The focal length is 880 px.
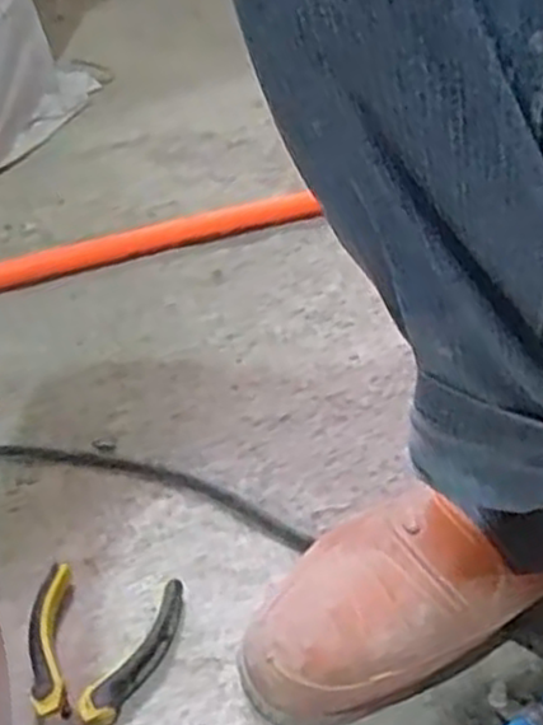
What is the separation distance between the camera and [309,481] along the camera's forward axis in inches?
22.78

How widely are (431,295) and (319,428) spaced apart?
0.31m

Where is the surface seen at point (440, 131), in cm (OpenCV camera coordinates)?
(4.7, -6.5, 25.0)

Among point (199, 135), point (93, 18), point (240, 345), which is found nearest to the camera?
point (240, 345)

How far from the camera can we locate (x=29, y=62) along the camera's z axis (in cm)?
94.2

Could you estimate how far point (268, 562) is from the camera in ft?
1.74

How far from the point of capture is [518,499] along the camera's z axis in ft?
1.29

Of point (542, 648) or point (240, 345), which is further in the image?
point (240, 345)

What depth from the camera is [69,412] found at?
2.044 ft

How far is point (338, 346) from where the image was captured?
67.4 centimetres

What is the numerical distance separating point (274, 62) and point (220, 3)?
96.9 centimetres

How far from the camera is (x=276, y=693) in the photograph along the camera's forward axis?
43.6 cm

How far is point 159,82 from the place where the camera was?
3.322ft

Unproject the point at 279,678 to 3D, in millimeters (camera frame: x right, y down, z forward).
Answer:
(4, 156, 435)

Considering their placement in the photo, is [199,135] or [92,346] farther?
[199,135]

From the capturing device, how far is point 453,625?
1.460 feet

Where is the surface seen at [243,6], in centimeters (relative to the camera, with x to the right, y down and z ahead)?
(-0.8, -10.0, 25.1)

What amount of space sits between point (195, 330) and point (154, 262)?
0.307ft

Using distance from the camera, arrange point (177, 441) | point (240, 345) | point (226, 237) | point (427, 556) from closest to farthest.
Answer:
point (427, 556)
point (177, 441)
point (240, 345)
point (226, 237)

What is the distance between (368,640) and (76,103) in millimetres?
730

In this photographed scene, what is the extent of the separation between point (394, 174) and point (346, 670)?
0.27 m

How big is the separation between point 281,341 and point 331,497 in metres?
0.15

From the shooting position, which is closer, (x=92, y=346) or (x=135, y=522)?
(x=135, y=522)
